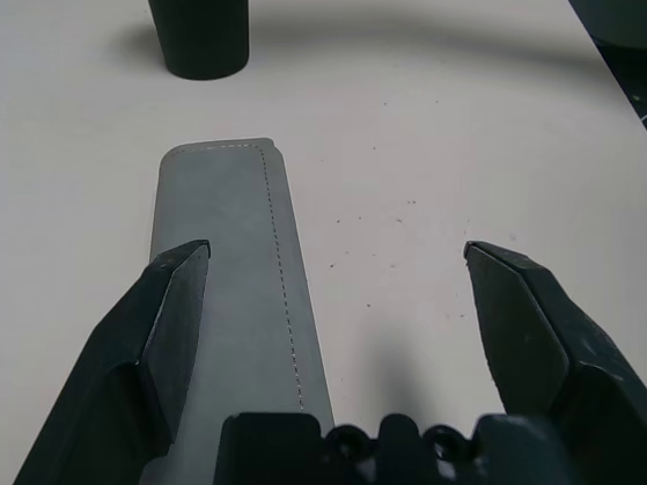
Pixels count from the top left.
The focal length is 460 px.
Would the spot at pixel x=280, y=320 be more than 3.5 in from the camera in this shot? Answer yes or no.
Yes.
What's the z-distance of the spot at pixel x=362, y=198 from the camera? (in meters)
The depth is 0.227 m.
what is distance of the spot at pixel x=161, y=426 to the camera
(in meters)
The spot at pixel x=161, y=426 sits about 0.085 m away.
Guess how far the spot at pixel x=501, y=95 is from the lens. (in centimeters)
I'd say 30.2 cm.
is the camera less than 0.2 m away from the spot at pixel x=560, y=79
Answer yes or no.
No.
